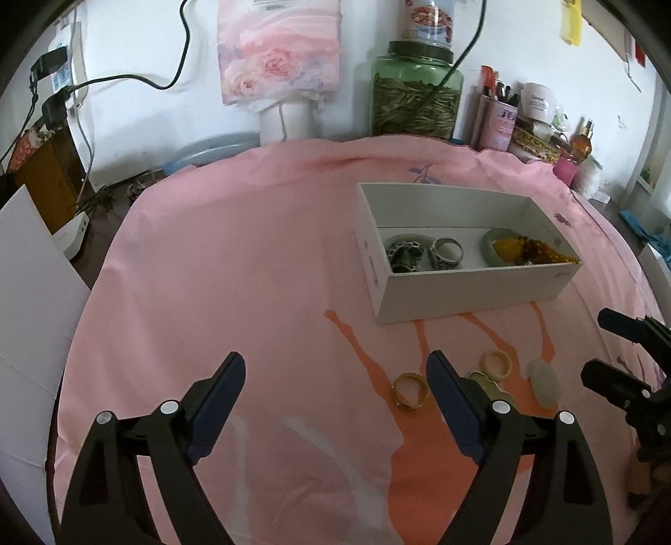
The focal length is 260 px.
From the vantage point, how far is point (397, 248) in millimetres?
182

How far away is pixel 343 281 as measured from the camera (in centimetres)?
18.0

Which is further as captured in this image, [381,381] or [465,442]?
[381,381]

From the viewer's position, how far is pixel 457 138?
1.198ft

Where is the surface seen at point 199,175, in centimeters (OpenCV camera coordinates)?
(-15.0, -12.0, 23.6)

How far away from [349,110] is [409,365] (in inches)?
14.17

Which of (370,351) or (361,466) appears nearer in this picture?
(361,466)

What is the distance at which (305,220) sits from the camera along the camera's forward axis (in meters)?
0.220

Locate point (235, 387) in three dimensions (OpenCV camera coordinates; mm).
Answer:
(-42, 43, 96)

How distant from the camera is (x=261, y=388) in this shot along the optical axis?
0.133 metres

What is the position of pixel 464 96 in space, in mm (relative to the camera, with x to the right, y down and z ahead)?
(209, -311, 300)

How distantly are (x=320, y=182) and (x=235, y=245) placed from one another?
0.112 metres

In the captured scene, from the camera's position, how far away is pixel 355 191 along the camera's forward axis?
246mm

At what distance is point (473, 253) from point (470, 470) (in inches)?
6.73

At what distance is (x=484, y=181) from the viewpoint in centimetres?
29.5

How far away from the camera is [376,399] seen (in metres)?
0.131

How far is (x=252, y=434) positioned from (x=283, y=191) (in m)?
0.220

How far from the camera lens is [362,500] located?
0.094m

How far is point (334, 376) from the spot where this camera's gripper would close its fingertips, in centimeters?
1.9

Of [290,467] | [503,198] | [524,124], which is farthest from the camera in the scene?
[524,124]

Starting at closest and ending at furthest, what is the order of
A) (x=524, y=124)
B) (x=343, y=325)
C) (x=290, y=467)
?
(x=290, y=467), (x=343, y=325), (x=524, y=124)

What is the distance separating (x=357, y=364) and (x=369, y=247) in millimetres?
73

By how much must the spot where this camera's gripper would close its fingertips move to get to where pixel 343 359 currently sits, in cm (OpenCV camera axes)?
(0.4, 0.8, 1.5)

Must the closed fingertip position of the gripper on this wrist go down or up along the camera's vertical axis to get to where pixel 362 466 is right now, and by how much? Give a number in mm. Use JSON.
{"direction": "down", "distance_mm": 57}

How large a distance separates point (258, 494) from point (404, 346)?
0.397 ft

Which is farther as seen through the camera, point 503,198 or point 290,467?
point 503,198

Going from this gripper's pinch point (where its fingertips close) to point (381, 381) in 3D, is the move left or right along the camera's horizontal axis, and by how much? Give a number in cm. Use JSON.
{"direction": "right", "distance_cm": 2.5}
